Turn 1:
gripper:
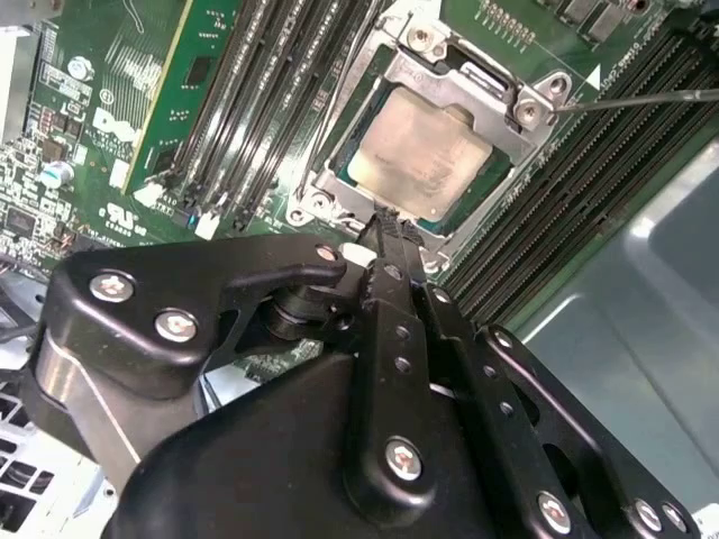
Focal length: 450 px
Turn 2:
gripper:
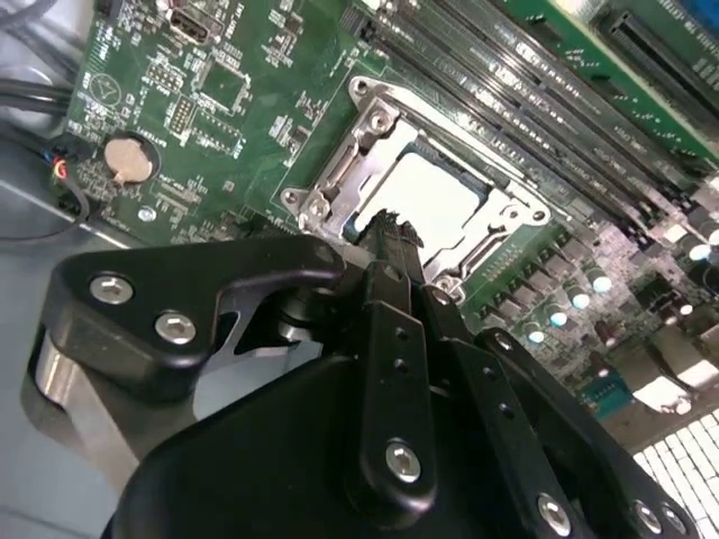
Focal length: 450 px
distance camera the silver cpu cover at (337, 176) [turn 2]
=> The camera is 18.5 centimeters from the silver cpu cover at (337, 176).
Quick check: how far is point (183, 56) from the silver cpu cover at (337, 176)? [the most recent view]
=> Roughly 7.4 centimeters in a straight line.
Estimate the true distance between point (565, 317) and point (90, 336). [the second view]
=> It's about 20.6 centimeters.
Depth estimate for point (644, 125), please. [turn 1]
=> 16.2 centimeters or so.
